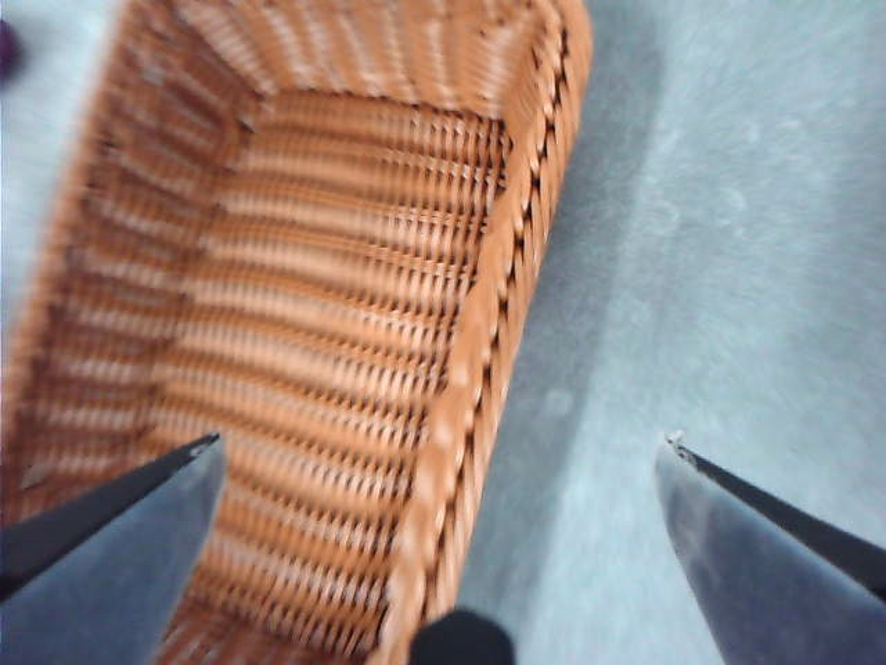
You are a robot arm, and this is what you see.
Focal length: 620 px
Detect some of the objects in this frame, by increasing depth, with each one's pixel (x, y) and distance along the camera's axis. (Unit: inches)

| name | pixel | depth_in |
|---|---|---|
| brown wicker basket | [309, 234] | 10.9 |
| dark purple object | [8, 42] | 13.1 |

